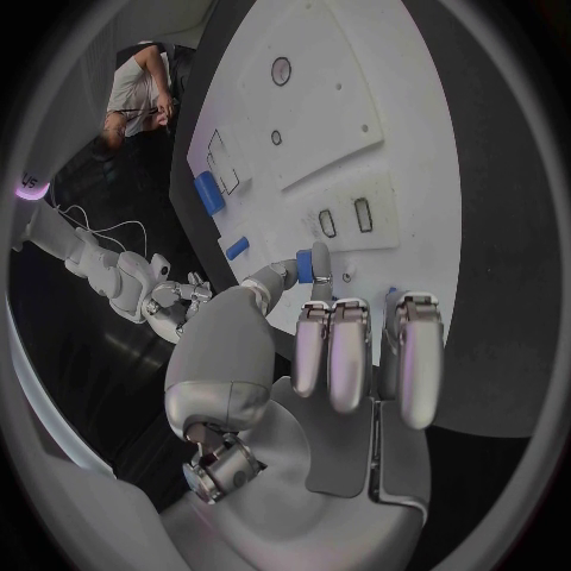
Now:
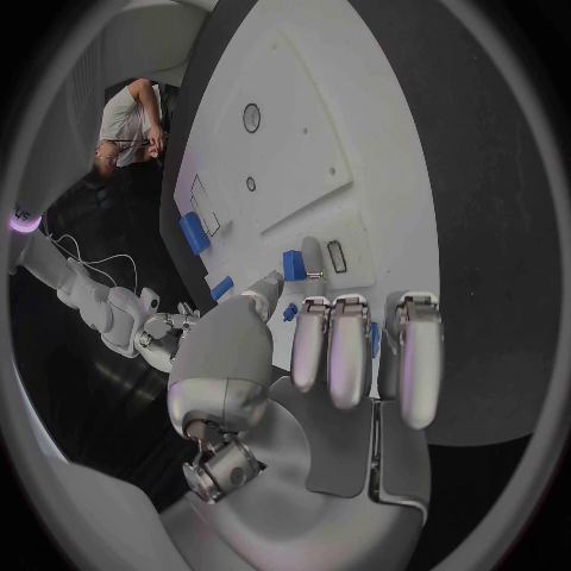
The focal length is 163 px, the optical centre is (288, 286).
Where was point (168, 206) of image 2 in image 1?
[180, 169]
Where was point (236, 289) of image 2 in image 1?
[251, 251]
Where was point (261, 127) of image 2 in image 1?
[291, 81]
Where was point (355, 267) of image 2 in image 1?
[381, 226]
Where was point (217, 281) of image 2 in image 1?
[231, 242]
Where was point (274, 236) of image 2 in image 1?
[297, 193]
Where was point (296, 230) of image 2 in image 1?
[322, 187]
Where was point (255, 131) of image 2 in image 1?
[284, 84]
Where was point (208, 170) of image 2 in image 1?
[228, 126]
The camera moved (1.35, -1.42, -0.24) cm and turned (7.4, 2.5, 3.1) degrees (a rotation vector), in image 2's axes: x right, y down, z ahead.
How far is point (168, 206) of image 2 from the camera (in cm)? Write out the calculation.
In image 1: (180, 169)
Lens distortion: too large to triangulate
Estimated depth ≈ 36.5 cm
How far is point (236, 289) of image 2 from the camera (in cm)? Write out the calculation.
In image 1: (251, 251)
Lens distortion: too large to triangulate
Estimated depth ≈ 26.5 cm
